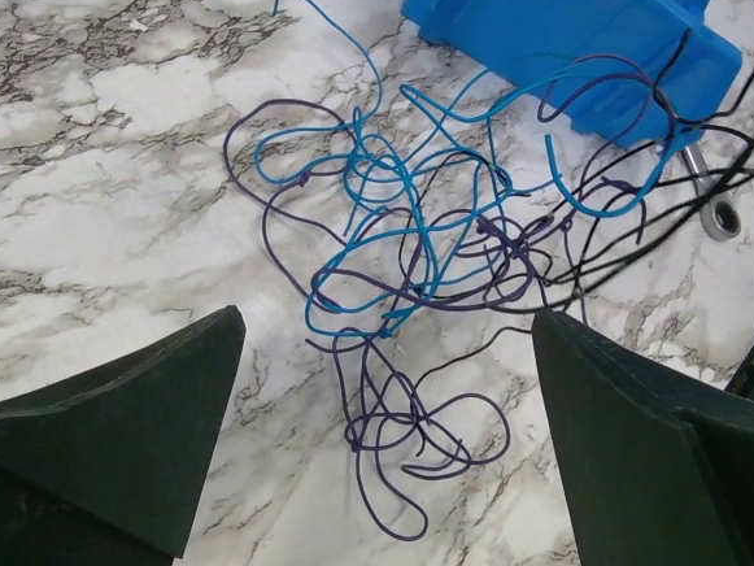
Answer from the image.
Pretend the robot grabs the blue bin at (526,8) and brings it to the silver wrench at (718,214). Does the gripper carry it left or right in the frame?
right
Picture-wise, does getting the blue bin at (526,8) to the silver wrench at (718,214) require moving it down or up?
down
